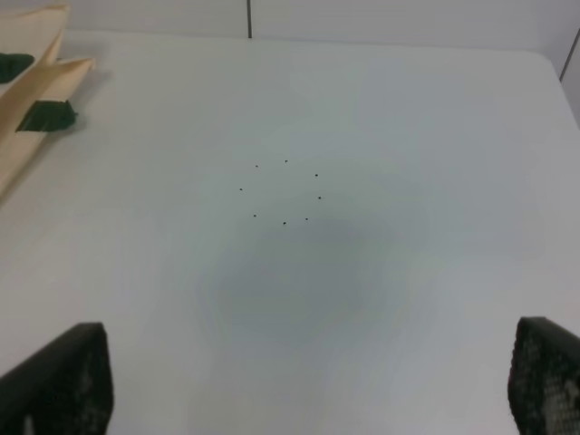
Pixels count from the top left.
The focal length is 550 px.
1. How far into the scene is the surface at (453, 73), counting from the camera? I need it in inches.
26.0 in.
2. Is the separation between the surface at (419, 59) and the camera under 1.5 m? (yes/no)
Yes.
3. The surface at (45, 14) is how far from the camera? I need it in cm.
66.6 cm.
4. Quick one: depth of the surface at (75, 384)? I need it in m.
0.100 m.
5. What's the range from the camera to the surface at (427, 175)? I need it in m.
0.541 m.
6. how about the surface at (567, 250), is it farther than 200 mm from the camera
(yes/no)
Yes.
